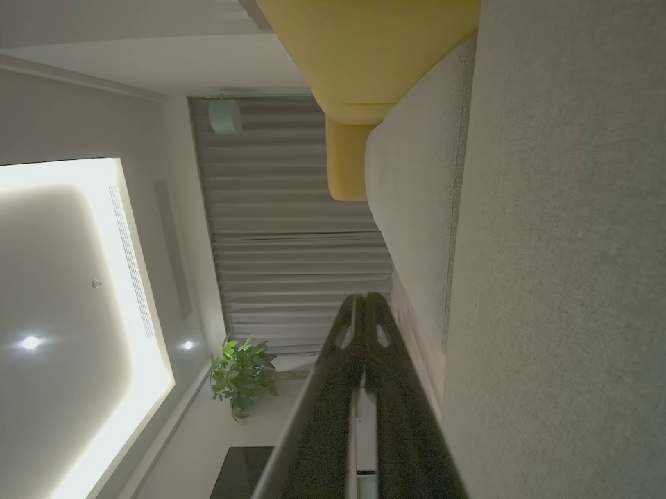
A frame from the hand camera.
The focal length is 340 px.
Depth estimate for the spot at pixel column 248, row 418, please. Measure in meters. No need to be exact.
3.3 m, roughly.
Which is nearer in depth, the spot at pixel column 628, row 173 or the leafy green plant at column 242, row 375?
That would be the spot at pixel column 628, row 173.
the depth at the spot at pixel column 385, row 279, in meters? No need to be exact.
Close to 4.0 m.
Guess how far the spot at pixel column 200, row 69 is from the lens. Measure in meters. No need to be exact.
Looks like 2.4 m.
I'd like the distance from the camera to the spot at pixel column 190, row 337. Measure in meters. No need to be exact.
Roughly 4.1 m from the viewpoint.
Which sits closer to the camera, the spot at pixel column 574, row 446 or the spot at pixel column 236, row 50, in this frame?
It looks like the spot at pixel column 574, row 446 is nearer.
